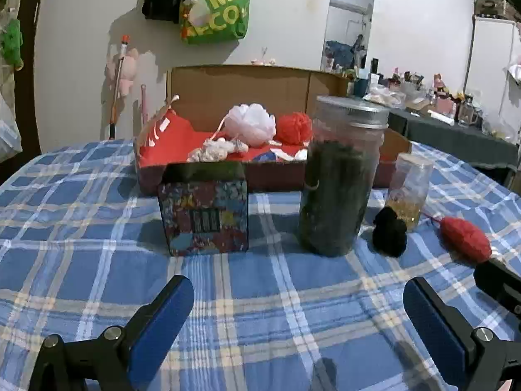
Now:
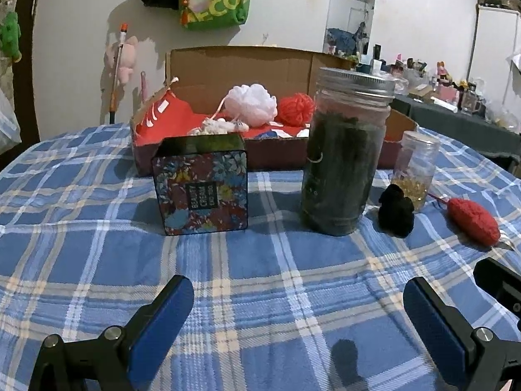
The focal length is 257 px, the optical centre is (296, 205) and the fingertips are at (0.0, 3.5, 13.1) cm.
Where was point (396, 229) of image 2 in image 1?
[390, 250]
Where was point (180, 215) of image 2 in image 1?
[185, 237]
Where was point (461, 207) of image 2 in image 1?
[454, 226]
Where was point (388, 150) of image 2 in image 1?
[383, 172]
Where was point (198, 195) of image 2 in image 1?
[201, 219]
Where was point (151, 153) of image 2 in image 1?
[156, 179]
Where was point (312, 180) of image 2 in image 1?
[310, 205]
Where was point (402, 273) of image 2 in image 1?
[394, 292]
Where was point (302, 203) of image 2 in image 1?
[300, 225]
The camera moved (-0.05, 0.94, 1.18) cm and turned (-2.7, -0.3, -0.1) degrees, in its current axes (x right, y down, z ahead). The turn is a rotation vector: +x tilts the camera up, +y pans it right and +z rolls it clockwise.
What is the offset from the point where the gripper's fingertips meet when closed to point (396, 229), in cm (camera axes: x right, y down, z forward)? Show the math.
In image 1: (390, 250)
Lens distortion: small
Without the rotation = (390, 250) rotated by (2.7, 0.3, 0.1) degrees = (391, 238)
Disparity in y = 238 − 229 = 9 px, too small to triangulate
Estimated depth ≈ 21.8 cm
Right of the camera ≈ 9.0 cm
Down from the camera ≈ 2.2 cm
From the fingertips = (right, down, depth) − fingertips = (9.0, 2.2, 21.8) − (0.0, 3.5, 13.1) = (9.0, -1.3, 8.7) cm
Between the fingers? no
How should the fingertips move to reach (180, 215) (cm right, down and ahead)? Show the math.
In image 1: (185, 237)
Lens distortion: too large to triangulate
Estimated depth ≈ 17.9 cm
Right of the camera ≈ -8.7 cm
Down from the camera ≈ 0.7 cm
From the fingertips = (right, down, depth) − fingertips = (-8.7, 0.7, 17.9) − (0.0, 3.5, 13.1) = (-8.7, -2.8, 4.8) cm
Between the fingers? no
